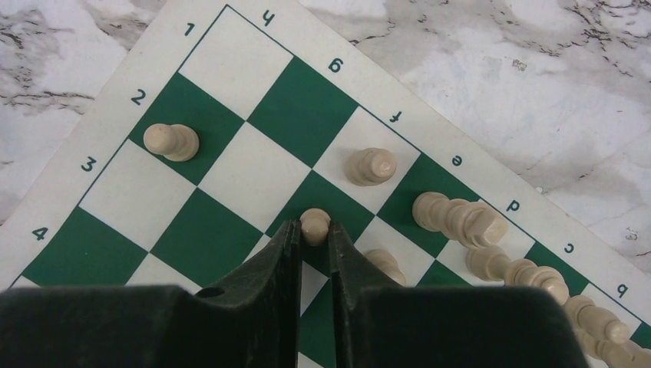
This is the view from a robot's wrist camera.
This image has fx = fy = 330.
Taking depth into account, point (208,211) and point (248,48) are 0.08 metres apart.
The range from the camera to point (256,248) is 0.15 metres.
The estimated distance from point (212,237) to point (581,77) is 0.20 metres.
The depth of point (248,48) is 0.15 metres.
